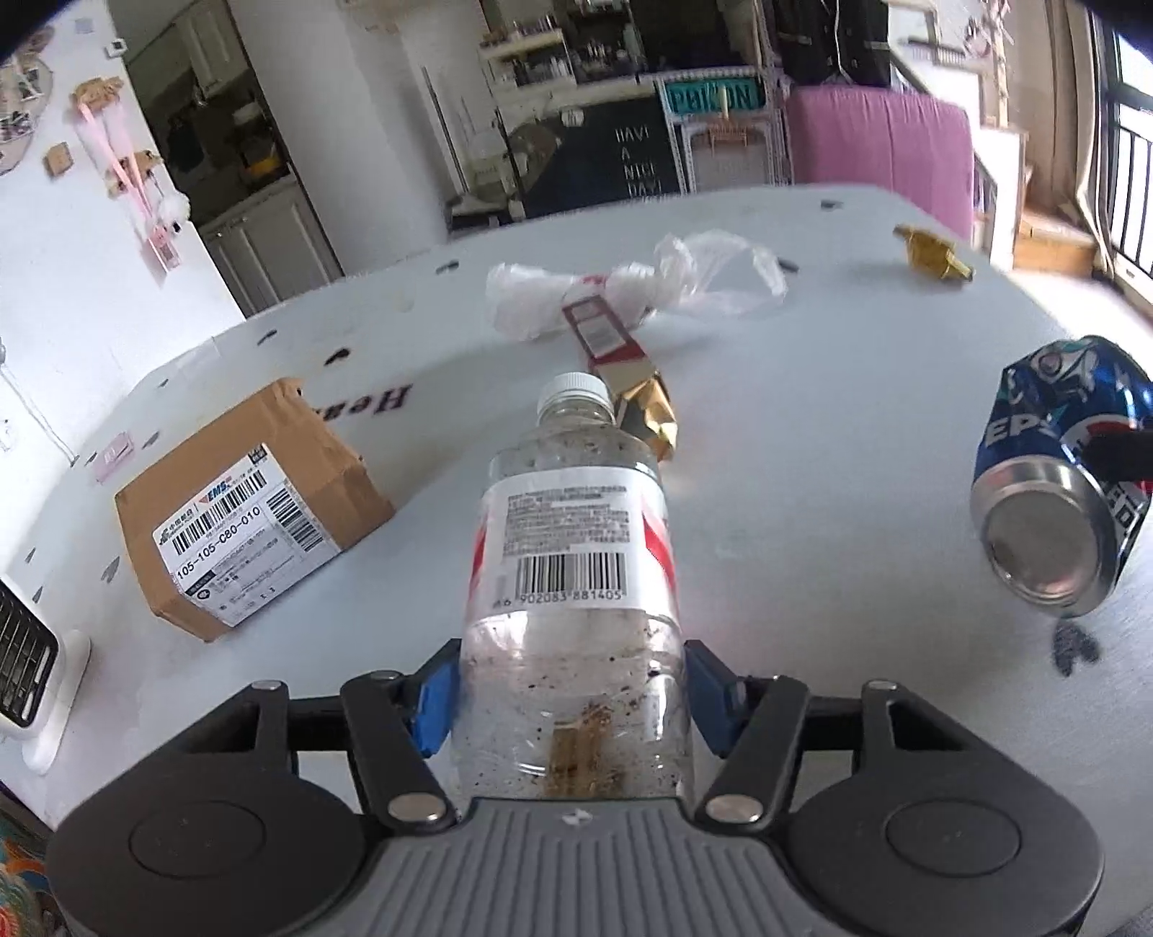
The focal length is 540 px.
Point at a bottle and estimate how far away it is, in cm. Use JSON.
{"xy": [574, 700], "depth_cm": 10.1}
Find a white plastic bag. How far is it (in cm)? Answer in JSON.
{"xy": [526, 298], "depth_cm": 32.1}
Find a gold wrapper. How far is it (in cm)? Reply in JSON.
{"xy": [634, 382], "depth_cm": 21.5}
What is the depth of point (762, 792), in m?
0.063
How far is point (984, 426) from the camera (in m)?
0.214
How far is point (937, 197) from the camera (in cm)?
134.9
